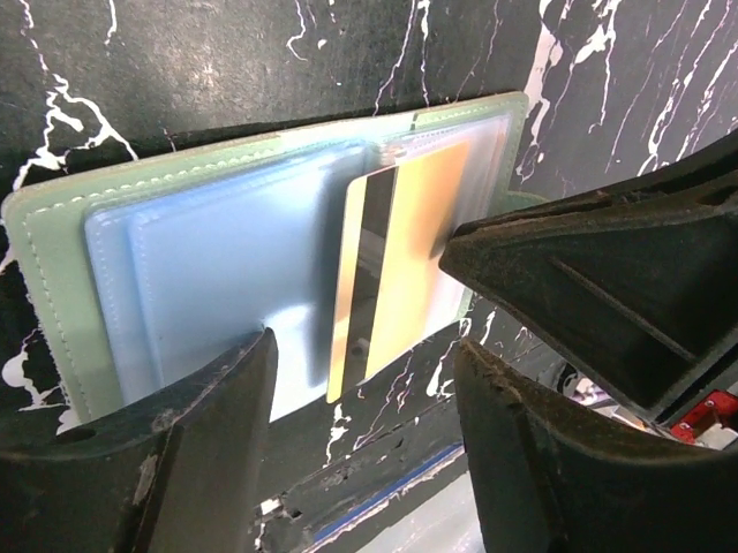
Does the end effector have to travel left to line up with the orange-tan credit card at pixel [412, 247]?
No
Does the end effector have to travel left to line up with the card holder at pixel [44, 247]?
Yes
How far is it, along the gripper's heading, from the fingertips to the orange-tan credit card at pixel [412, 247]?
4 cm more.
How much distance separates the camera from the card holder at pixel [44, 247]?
Approximately 10 cm.
